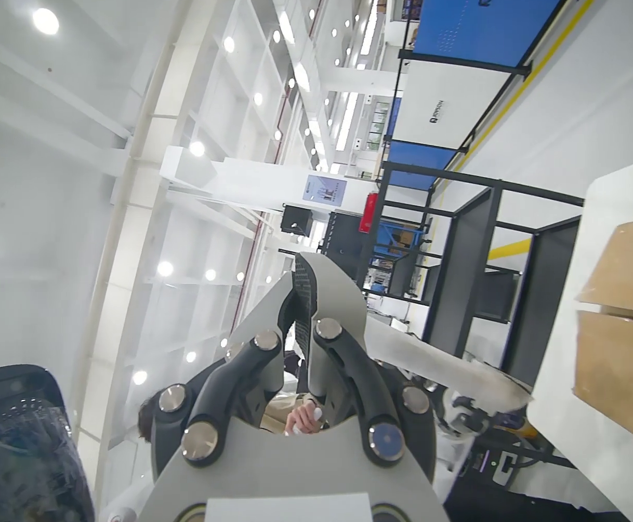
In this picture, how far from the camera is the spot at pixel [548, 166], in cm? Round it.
Looks like 146cm.

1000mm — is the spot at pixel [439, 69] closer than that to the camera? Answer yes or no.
no

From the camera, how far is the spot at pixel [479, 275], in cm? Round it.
The depth is 76cm.

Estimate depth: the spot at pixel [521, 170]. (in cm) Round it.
It's about 173cm away.

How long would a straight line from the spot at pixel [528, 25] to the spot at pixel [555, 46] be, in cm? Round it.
About 25cm apart.

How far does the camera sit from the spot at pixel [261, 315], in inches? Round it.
Depth: 4in.

